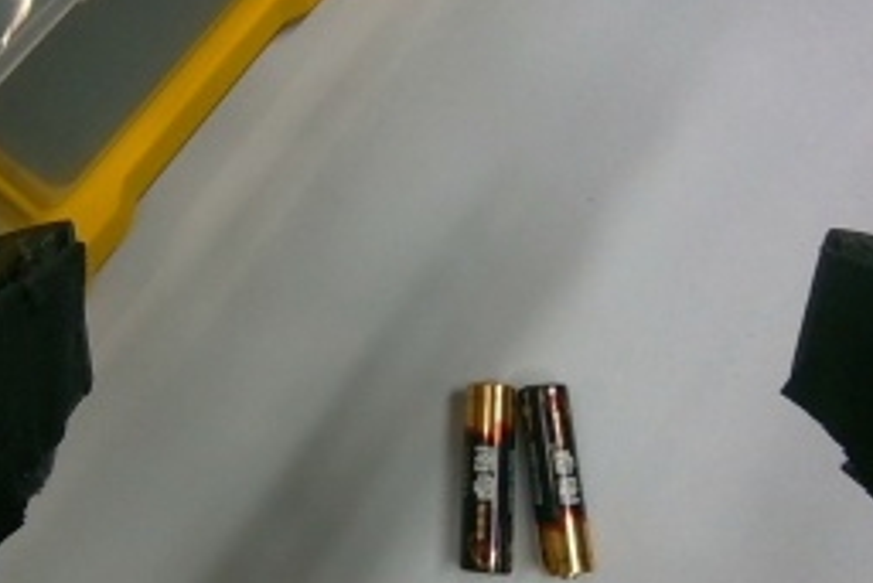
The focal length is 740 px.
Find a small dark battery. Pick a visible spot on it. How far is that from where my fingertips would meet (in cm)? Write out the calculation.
Where the fingertips would meet: pixel (434, 278), depth ~ 11.4 cm
Small dark battery: pixel (543, 407), depth ~ 20.2 cm
Forward = object depth - fingertip depth = 20.2 - 11.4 = 8.8 cm
Right of the fingertips ~ 3.7 cm
Down from the fingertips ~ 4.1 cm
Distance = sqrt(forward**2 + right**2 + down**2) = sqrt(8.8**2 + 3.7**2 + 4.1**2) = 10.4 cm
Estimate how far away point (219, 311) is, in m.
0.23
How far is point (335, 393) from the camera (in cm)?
21.7
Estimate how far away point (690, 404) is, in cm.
21.5
